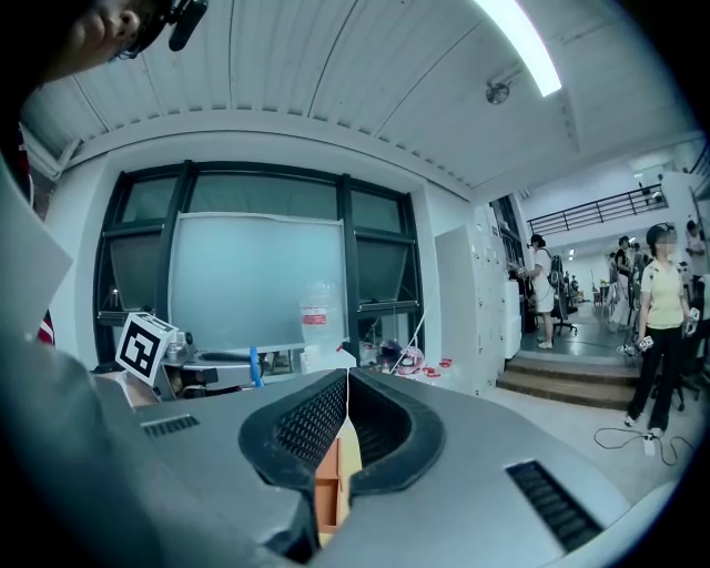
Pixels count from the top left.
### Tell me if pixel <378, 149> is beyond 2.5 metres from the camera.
No

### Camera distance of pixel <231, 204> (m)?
Measured from the camera, pixel <231, 204> is 1.30 metres away.

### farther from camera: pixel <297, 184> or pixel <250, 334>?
For pixel <297, 184> versus pixel <250, 334>, the deeper object is pixel <297, 184>.

